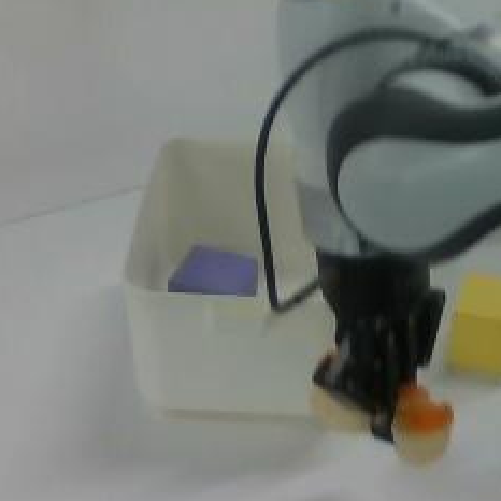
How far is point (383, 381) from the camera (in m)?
0.91
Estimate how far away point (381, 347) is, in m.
0.89
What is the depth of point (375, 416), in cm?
90.4
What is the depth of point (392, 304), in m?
0.85
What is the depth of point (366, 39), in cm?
75.4
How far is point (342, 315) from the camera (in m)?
0.86
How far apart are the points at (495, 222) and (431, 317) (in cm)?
28.0
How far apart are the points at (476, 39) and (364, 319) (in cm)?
21.8
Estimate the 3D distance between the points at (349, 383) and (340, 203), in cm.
20.9
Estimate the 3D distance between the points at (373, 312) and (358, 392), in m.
0.06
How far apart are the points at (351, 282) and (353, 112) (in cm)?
18.9
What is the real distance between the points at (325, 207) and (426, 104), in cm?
16.2
